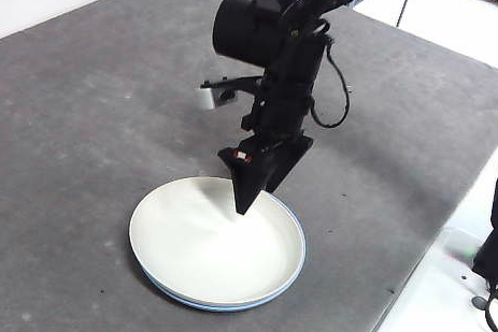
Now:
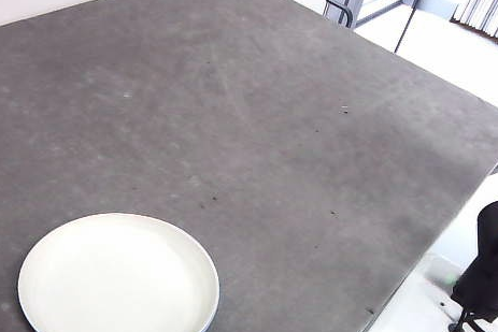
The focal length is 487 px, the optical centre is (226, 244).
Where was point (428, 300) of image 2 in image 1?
[449, 274]
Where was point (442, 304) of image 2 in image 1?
[464, 277]
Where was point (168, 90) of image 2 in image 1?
[168, 87]
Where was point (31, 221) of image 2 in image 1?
[45, 231]
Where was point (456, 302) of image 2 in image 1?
[478, 274]
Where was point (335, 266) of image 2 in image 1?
[351, 249]
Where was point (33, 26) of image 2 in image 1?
[30, 36]
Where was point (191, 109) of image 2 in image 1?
[193, 103]
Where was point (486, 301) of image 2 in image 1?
out of view
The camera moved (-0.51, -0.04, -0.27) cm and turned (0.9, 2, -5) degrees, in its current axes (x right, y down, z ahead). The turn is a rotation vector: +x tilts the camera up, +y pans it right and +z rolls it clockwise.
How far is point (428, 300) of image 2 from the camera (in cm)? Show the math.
Match in image 1: (449, 274)
Lens distortion: small
With the camera's turn undone = (449, 274) rotated by (-0.9, -2, 5) degrees = (425, 300)
Shift in x = 425 - 428 = -3 px, too small to triangulate
Depth ~ 60.2 cm
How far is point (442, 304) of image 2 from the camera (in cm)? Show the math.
Match in image 1: (464, 277)
Lens distortion: small
With the camera's turn undone = (464, 277) rotated by (-0.9, -2, 5) degrees = (440, 304)
Shift in x = 440 - 442 = -2 px, too small to triangulate
Depth ~ 59.9 cm
